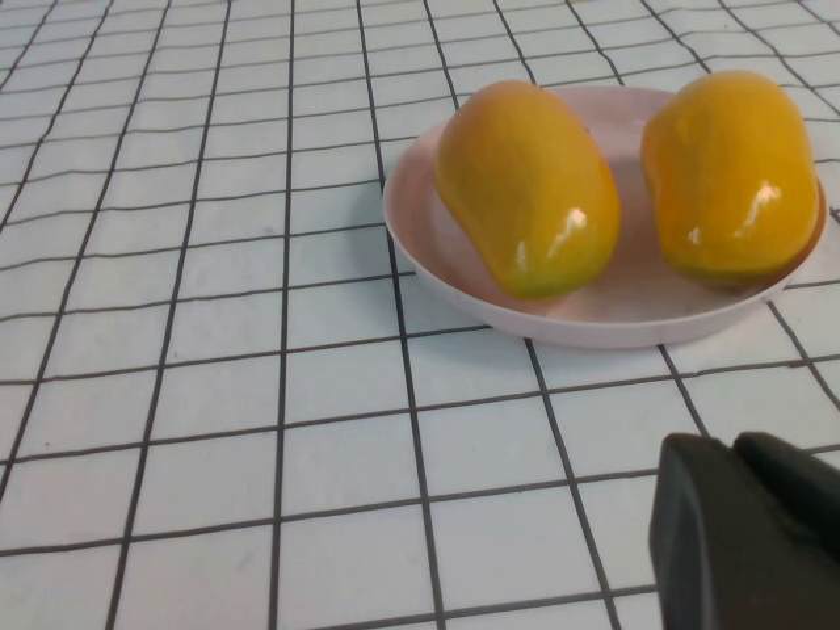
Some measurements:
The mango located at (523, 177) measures 6cm across.
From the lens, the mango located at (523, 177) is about 30cm away.
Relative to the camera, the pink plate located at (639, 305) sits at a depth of 31cm.
